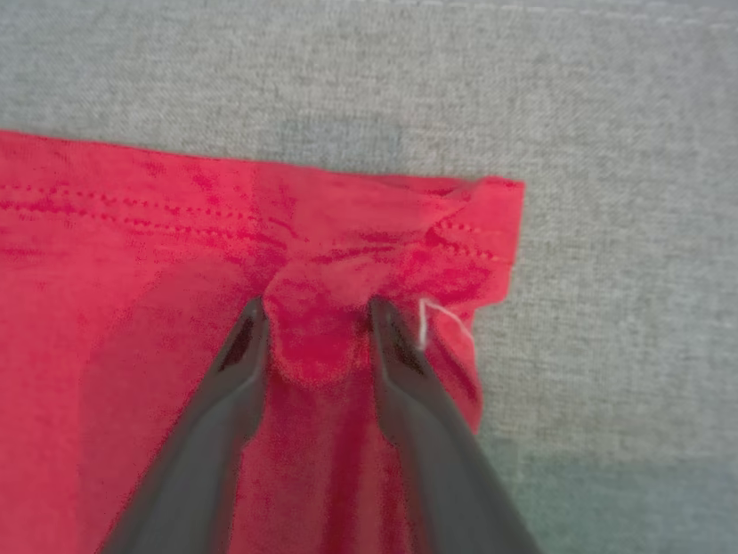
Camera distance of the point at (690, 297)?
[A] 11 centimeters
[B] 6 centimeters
A
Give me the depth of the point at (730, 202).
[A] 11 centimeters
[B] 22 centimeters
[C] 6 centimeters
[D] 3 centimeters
A
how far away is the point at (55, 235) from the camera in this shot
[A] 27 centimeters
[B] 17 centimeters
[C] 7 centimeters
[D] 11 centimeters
D
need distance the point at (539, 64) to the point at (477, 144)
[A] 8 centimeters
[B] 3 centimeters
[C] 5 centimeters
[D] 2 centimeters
B
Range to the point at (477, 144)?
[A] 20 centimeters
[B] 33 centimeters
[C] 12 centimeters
C
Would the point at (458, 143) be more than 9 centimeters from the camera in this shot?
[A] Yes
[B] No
A
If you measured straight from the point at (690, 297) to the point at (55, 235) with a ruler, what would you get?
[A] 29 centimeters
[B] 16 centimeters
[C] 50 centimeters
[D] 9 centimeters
B
